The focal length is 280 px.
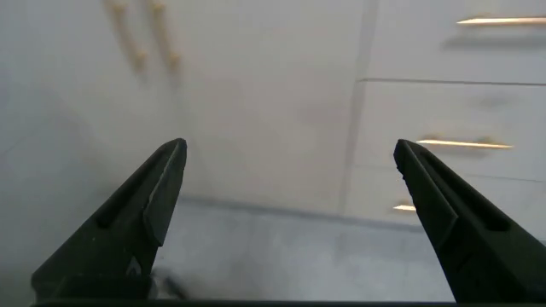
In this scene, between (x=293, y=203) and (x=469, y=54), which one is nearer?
(x=469, y=54)

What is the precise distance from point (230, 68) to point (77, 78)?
0.41 m

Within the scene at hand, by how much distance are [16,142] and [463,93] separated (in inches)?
41.78

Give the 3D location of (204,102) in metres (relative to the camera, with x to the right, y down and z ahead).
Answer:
(-0.158, -0.116, 0.657)

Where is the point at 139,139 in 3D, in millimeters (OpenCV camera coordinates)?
(-380, -36, 800)

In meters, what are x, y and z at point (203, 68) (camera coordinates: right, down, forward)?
(-0.144, -0.177, 0.590)

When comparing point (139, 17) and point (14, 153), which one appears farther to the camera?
point (14, 153)

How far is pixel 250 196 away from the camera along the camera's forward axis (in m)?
0.91

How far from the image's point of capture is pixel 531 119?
1.618 feet

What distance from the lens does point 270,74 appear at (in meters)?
0.57

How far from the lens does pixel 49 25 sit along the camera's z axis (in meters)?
0.59

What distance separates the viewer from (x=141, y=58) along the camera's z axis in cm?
60.3

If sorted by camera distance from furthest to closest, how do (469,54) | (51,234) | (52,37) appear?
(51,234) → (52,37) → (469,54)

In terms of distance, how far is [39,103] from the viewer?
770 millimetres

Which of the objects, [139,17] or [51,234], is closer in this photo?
[139,17]

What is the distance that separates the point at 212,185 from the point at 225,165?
12.8cm

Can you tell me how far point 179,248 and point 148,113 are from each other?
1.411 ft

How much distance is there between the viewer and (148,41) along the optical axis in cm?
56.8

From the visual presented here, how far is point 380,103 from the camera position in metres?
0.55

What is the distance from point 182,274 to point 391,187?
24.83 inches

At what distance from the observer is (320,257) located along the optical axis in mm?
784

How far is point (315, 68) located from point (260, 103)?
0.15 meters

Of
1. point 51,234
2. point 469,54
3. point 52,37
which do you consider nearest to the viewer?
point 469,54
